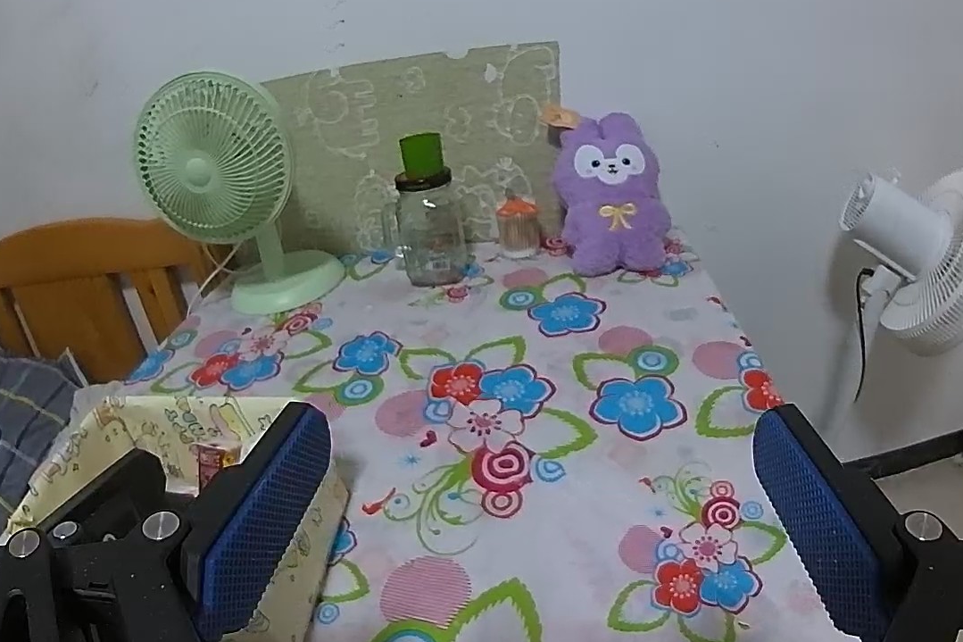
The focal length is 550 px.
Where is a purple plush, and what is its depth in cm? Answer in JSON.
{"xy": [617, 199], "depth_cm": 67.2}
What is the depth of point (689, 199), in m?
0.80
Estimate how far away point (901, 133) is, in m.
0.76
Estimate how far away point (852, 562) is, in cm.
6.8
